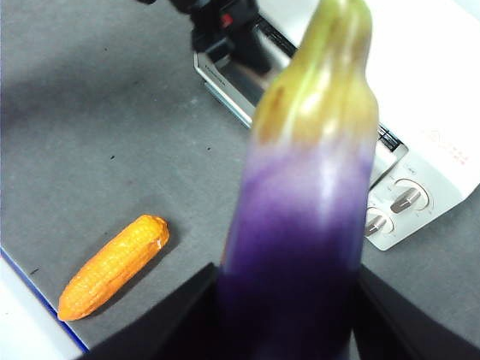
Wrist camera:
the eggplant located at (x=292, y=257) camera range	9 centimeters.
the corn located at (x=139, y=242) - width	4 centimeters.
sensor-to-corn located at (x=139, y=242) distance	41 centimeters.
